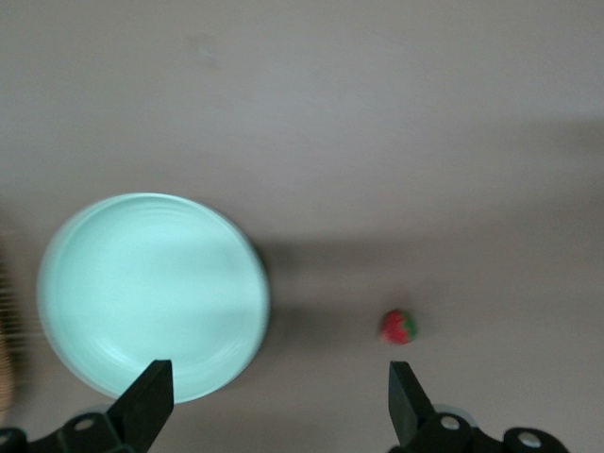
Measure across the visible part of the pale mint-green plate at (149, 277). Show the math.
Real span ≈ 22.4 cm
Opposite edges: (39, 286), (268, 306)
Span in the image = √((268 − 39)² + (306 − 286)²) = 230 px
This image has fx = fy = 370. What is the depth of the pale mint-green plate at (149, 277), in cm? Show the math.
Distance from the camera = focal length × real span ÷ span in the image = 370 × 22.4 ÷ 230 = 36.0 cm
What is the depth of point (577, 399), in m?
0.37
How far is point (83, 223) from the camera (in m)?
0.32
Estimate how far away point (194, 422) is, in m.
0.37
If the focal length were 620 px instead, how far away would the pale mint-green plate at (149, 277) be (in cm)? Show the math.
Distance from the camera = focal length × real span ÷ span in the image = 620 × 22.4 ÷ 230 = 60.4 cm
